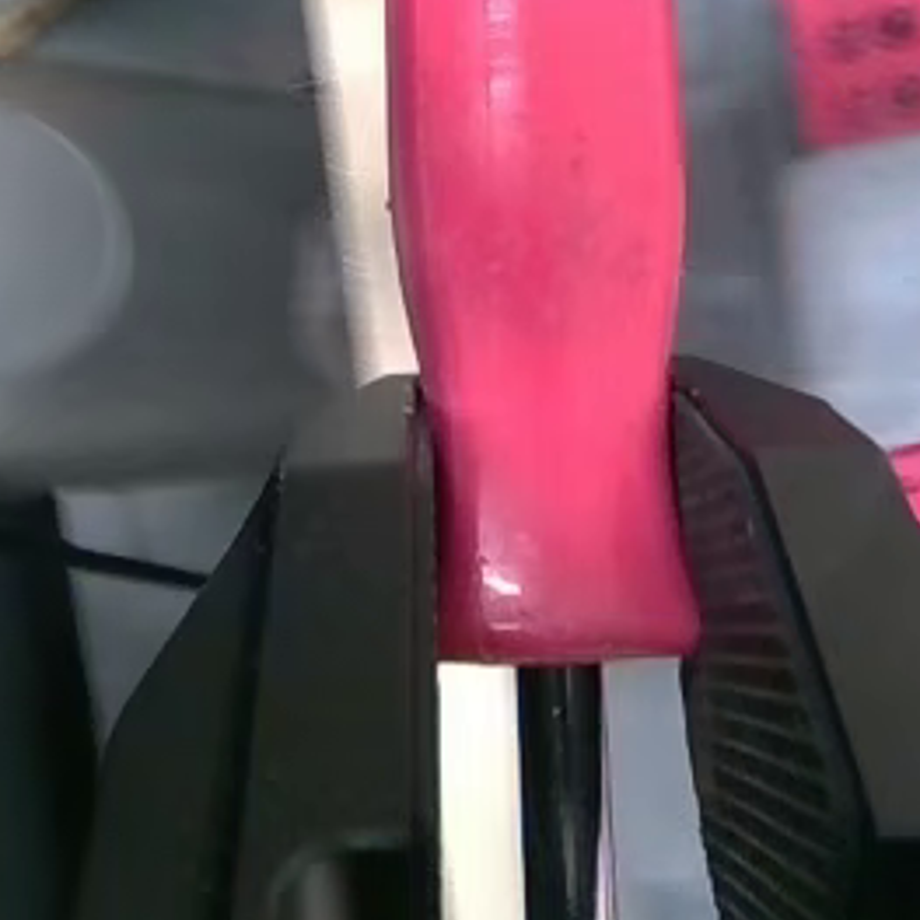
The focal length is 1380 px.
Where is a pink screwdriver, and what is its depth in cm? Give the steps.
Pixel: (533, 57)
Edge pixels: (414, 318), (673, 310)
Size in the image = sqrt((673 - 414)^2 + (318 - 310)^2) = 259 px
Physical size ≈ 1.7 cm
Depth = focal length * physical size / size in the image = 1380 * 1.7 / 259 = 9.1 cm
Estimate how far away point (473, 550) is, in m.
0.085
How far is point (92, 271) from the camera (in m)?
0.272
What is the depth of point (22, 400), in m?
0.265
